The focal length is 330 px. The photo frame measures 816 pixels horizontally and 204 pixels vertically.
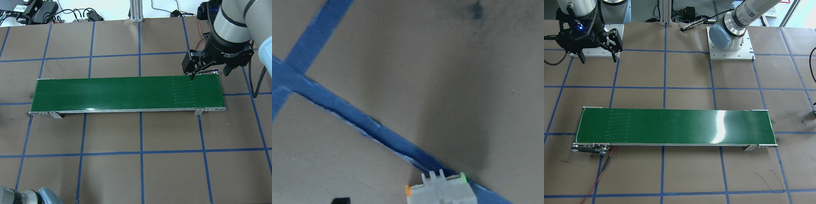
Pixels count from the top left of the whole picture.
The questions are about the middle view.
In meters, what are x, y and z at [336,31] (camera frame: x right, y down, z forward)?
(-0.034, -0.034, 0.156)

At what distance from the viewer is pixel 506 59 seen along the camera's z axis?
16.8 cm

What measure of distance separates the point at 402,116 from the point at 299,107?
0.050 m

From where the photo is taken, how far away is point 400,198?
17.6cm

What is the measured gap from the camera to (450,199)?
0.474ft

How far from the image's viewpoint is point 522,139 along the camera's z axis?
17.7 centimetres

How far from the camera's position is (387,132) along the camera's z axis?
168 millimetres

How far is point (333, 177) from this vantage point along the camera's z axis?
17.0 centimetres

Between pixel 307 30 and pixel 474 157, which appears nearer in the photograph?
pixel 307 30

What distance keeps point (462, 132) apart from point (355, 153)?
0.184 feet

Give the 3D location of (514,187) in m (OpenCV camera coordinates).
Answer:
(0.059, 0.047, 0.182)

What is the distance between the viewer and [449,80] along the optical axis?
167 mm

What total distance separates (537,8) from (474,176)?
0.095 m

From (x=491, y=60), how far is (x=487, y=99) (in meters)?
0.021

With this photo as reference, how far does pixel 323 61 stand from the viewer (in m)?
0.159

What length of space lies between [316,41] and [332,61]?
1.2cm

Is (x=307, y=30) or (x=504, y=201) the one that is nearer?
(x=307, y=30)

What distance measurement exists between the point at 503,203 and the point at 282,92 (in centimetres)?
13.0

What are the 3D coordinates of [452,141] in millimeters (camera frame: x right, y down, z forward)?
(23, 21, 173)

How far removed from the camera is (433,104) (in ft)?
0.552
